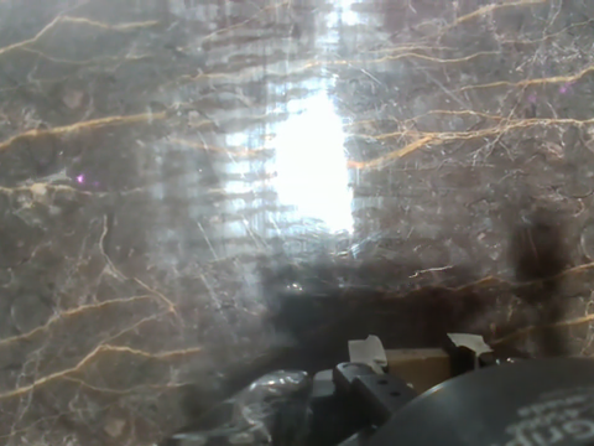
[request] Give me the range from the camera to the surface at (68, 22). [mm] Tell me briefly.
[reply] Roughly 255 millimetres.
[request] How far away from the viewer does the surface at (293, 165) sit in mm? Tell me briefly.
[reply] Maybe 253 millimetres.
[request] Distance of the surface at (293, 165) relative to the surface at (99, 358) in mm? Tell me briefly.
[reply] ~122 millimetres
[request] Say the depth of the surface at (99, 358). [mm] Tell me briefly.
[reply] 253 millimetres from the camera.
[request] How far off is the surface at (493, 89) from whoever took this picture in mm? Tell me briefly.
[reply] About 252 millimetres from the camera.
[request] At what distance from the camera does the surface at (194, 120) appear in mm? Tell me briefly.
[reply] Roughly 254 millimetres from the viewpoint.
